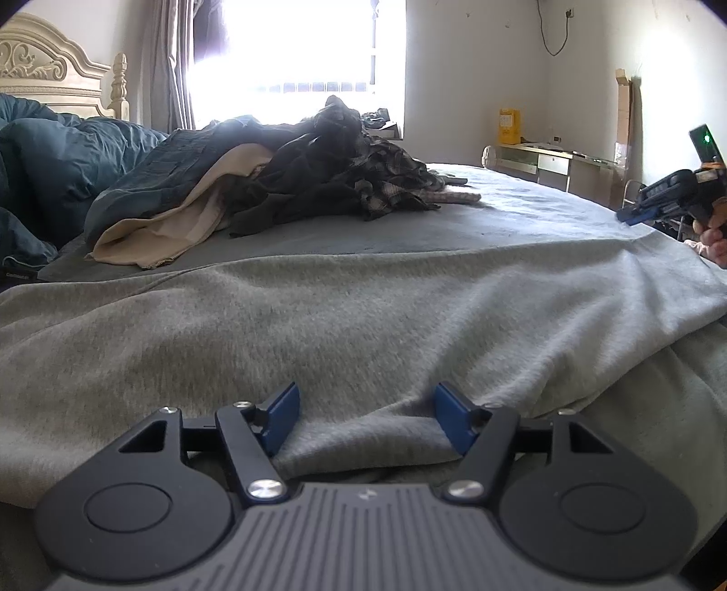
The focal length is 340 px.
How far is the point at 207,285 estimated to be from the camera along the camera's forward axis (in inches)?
8.95

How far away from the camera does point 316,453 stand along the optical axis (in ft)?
0.404

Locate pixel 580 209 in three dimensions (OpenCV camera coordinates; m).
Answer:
(0.573, -0.270, 0.745)

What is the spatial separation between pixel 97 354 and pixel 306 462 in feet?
0.497

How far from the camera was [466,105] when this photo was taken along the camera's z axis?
2.063 m

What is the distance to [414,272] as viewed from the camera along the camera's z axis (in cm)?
28.0

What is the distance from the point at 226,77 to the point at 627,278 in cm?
278.5

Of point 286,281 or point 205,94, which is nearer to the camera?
point 286,281

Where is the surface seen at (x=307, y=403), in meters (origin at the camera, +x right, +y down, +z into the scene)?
(-0.027, 0.043, 0.152)

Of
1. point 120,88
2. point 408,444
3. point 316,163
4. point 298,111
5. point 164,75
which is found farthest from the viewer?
point 298,111

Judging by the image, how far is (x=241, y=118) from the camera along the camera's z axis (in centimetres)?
55.1

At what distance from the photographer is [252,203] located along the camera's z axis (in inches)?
19.19

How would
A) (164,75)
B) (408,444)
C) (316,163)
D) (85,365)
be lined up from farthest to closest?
1. (164,75)
2. (316,163)
3. (85,365)
4. (408,444)

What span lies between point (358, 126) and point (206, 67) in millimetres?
2196

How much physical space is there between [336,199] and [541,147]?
1985mm

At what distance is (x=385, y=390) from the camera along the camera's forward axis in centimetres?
16.0

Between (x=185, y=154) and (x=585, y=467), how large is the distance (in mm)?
671

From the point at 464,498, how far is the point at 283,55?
3043mm

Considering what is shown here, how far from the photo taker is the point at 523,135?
214.5 centimetres

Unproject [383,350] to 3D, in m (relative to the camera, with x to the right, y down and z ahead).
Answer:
(0.010, 0.022, 0.182)

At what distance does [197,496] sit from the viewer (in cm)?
5.5

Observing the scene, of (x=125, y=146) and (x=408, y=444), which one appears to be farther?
(x=125, y=146)

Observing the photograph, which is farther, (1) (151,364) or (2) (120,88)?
(2) (120,88)
